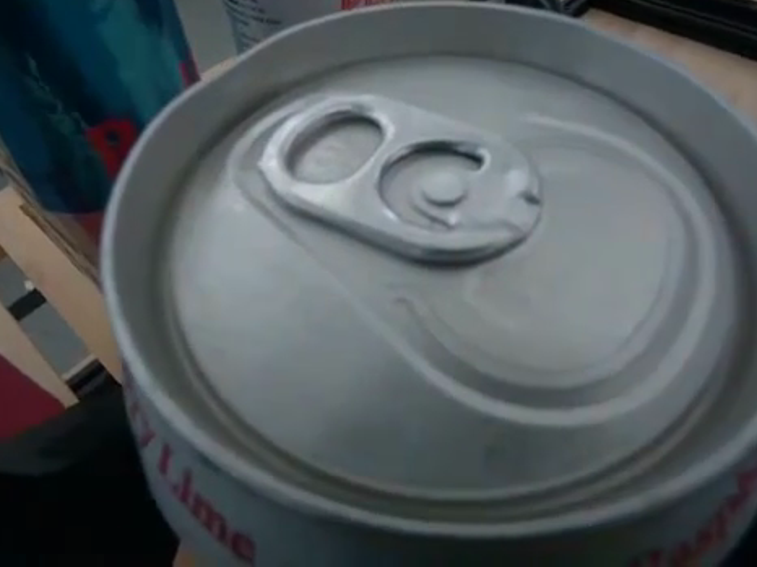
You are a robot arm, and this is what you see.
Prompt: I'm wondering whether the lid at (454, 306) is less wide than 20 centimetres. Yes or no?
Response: yes

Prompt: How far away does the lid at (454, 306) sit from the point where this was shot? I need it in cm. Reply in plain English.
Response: Around 6.8 centimetres.

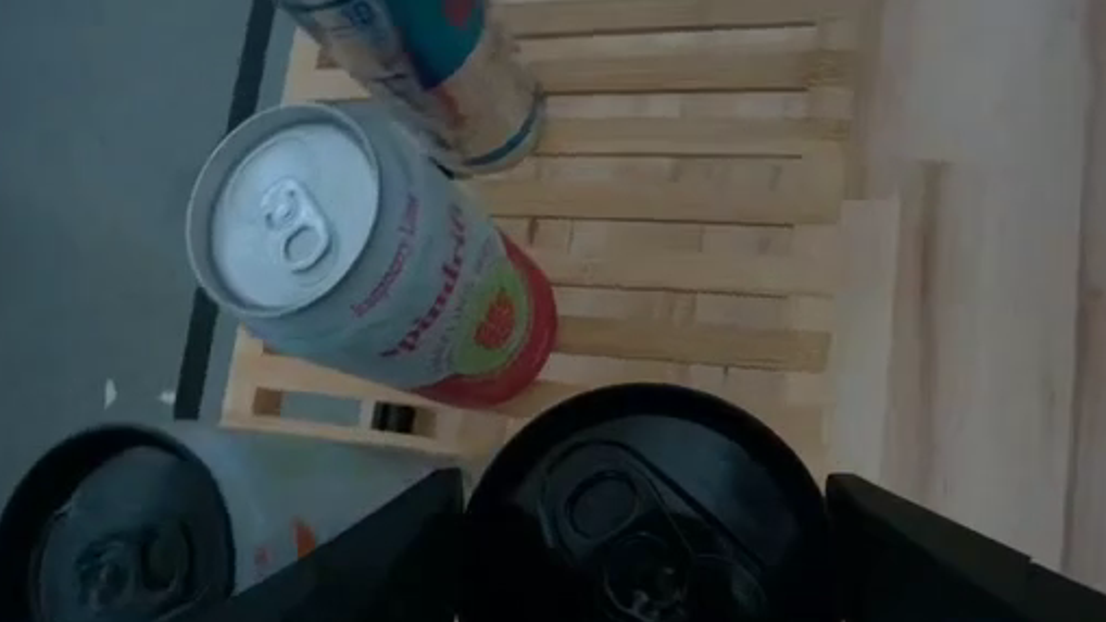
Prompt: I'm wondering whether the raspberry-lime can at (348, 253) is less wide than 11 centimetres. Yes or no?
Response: yes

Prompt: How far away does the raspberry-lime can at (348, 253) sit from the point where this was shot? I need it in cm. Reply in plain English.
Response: Around 15.9 centimetres.

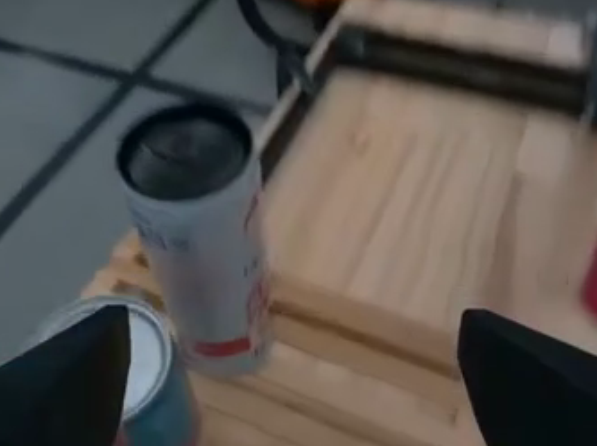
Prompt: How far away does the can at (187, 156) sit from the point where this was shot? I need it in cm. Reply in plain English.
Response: Around 21.9 centimetres.

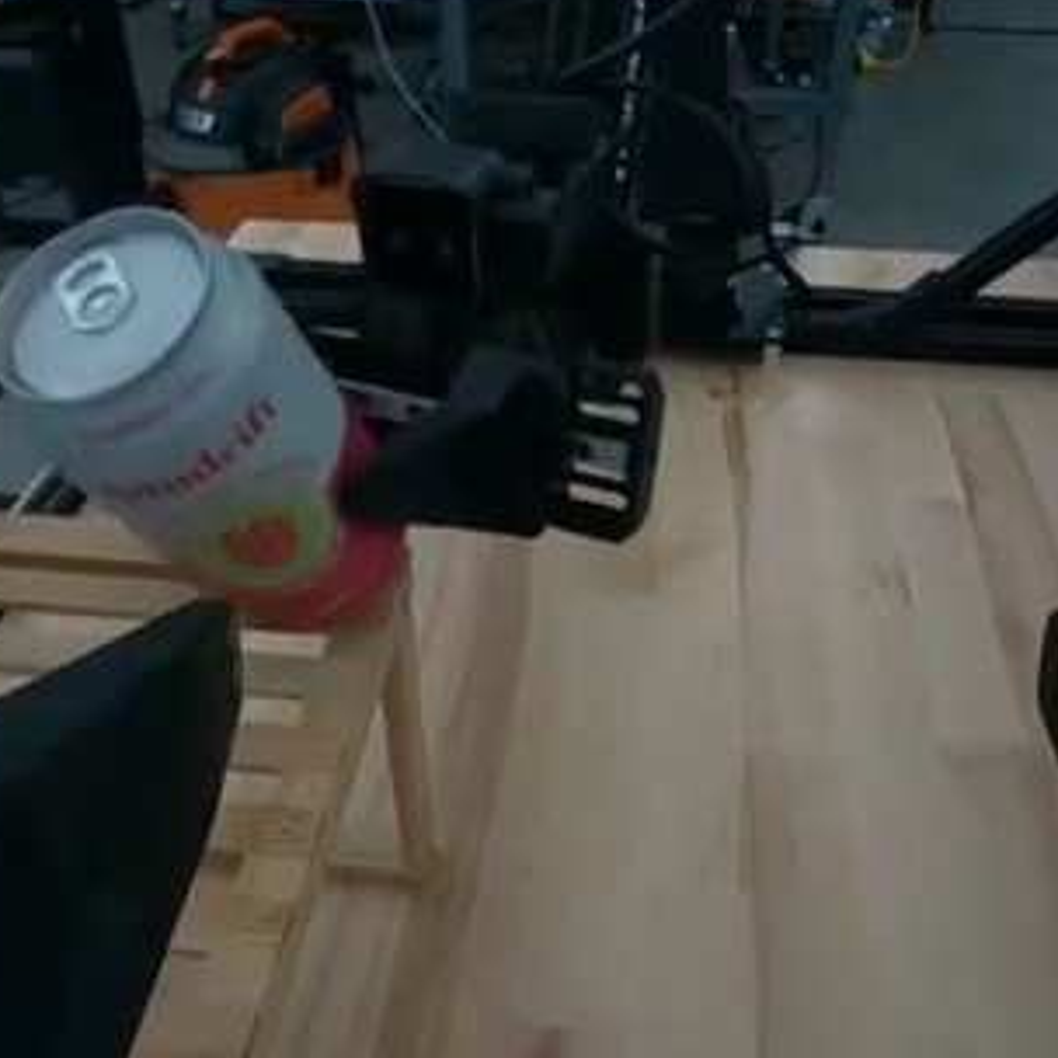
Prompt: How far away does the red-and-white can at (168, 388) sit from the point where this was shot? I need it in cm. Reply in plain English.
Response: Around 27.3 centimetres.

